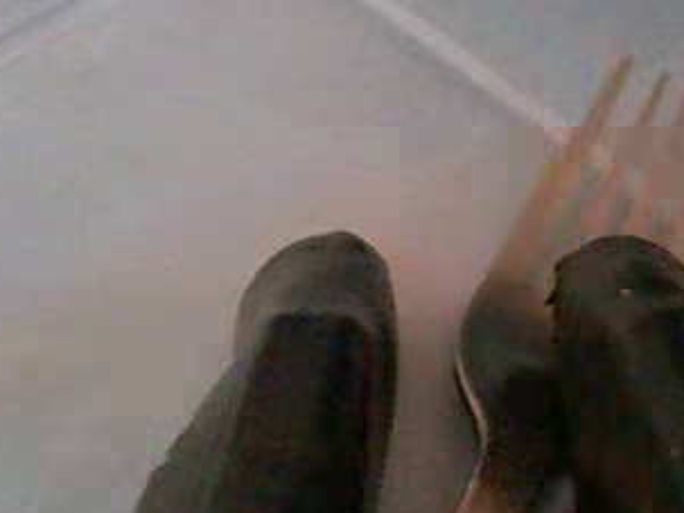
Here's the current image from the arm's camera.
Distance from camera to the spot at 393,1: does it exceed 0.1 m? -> Yes.
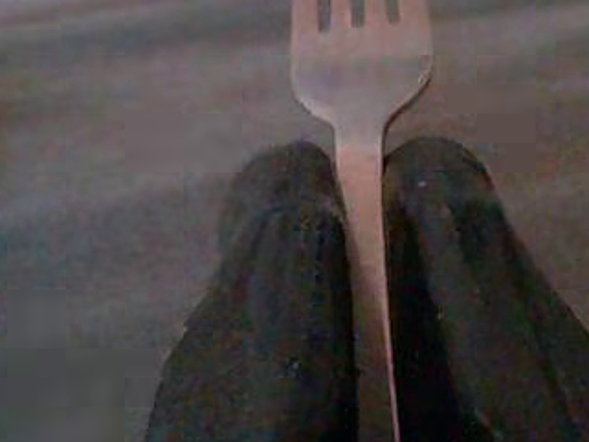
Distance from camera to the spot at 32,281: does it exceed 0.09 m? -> Yes.
